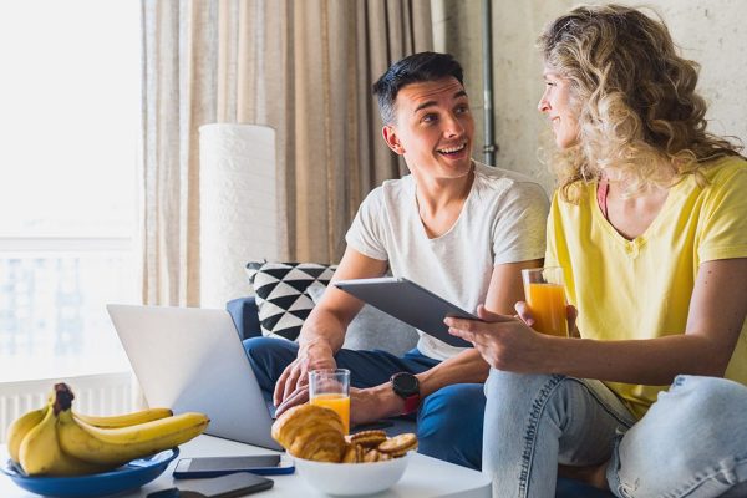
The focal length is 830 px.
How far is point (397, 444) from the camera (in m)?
1.10
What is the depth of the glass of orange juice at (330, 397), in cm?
135.5
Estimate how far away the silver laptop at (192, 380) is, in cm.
145.4
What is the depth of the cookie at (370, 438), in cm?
112.4
